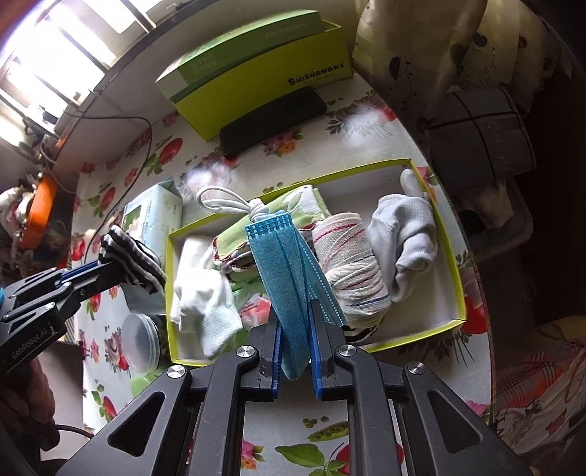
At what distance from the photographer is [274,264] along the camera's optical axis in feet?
0.328

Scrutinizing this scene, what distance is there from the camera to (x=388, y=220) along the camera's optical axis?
0.151 metres

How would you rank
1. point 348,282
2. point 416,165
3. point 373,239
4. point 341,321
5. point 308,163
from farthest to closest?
point 308,163 > point 416,165 > point 373,239 > point 348,282 > point 341,321

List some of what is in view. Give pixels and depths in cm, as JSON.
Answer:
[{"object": "grey-white glove", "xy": [406, 237], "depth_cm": 14.8}, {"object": "striped sock", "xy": [134, 262], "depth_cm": 12.9}, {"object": "green-and-white cloth", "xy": [293, 205], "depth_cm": 19.2}, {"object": "white sock", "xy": [208, 304], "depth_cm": 17.3}, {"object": "mask", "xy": [281, 271], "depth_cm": 10.0}, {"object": "red-striped white roll", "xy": [352, 264], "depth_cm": 14.2}]

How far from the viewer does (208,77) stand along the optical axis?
0.745ft

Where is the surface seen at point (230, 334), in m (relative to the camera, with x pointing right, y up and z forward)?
(-0.049, -0.066, 0.162)

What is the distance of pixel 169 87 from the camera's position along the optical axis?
0.715ft

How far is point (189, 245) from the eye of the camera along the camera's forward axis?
239 millimetres

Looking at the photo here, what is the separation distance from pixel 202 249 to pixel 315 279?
17.1cm

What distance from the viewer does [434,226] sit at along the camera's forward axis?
0.477 feet

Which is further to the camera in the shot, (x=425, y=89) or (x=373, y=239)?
(x=425, y=89)

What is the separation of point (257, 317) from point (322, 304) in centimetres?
8.5

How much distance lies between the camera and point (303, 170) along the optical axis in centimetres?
24.9

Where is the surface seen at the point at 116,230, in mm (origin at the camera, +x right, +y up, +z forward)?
(-127, 13, 126)

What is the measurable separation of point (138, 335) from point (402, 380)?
0.816 feet

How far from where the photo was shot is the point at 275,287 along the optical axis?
0.323ft

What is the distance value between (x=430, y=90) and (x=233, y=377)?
0.431 metres

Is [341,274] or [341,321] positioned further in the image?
[341,274]
